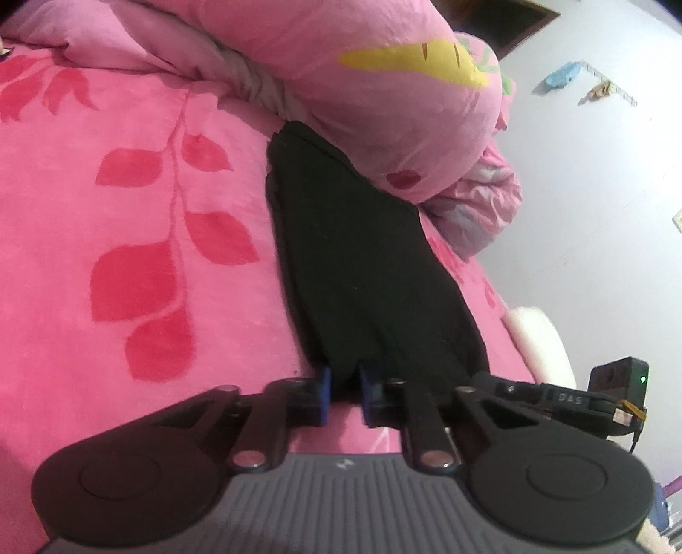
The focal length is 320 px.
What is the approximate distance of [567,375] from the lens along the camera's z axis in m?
0.515

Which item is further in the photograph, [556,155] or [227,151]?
[556,155]

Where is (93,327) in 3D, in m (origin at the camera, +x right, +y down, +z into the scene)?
(-0.097, 0.011, 0.096)

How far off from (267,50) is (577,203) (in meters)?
1.441

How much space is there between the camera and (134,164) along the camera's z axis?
155 millimetres

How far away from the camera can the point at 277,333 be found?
16.4cm

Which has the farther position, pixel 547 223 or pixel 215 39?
pixel 547 223

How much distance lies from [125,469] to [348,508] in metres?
0.047

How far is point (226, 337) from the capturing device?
141 millimetres

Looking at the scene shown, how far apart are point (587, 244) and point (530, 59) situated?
115.2cm

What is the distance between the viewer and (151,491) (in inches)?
1.79

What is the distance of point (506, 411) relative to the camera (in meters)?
0.083

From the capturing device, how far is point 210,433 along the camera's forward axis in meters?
0.070

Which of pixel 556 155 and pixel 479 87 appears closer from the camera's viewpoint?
pixel 479 87

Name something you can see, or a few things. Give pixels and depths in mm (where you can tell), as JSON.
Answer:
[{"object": "pink quilt", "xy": [384, 85], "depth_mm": 281}, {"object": "pink floral blanket", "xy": [128, 239], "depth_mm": 129}, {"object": "black garment", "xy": [362, 264]}]

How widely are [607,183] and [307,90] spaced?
145.2cm

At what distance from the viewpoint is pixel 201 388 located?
117 millimetres

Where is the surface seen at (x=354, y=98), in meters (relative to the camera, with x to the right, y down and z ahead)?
(0.011, -0.216, 0.296)
